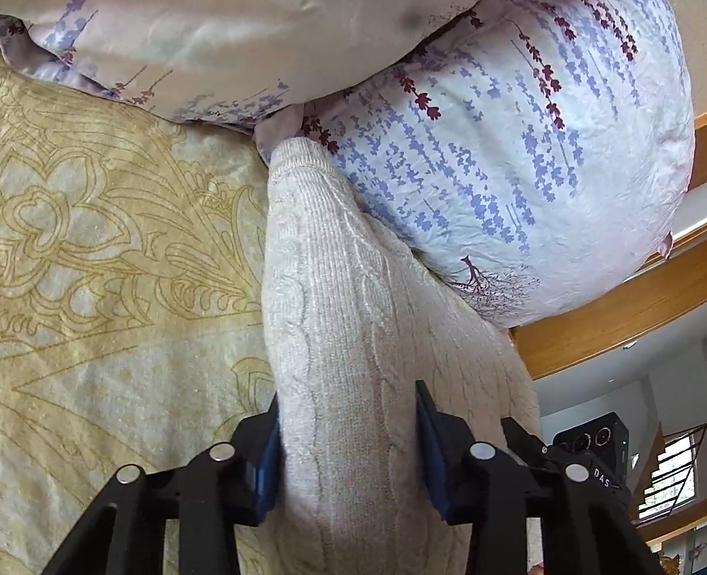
Does the point at 292,107 or the point at 526,289 sit farther from the camera?
The point at 526,289 lies farther out.
I need to know which is nearer the camera, the point at 281,221 or the floral pillows seen at 514,165.
The point at 281,221 is closest.
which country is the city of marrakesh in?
morocco
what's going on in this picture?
a black gripper is around a cream cable-knit garment lying on a gold-patterned cloth, next to some pillows with a flower print.
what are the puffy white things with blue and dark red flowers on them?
pillows
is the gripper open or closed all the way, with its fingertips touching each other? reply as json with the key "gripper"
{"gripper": "open"}
Out of the point at 451,113 and the point at 570,269, which is closer in?
Closer: the point at 451,113
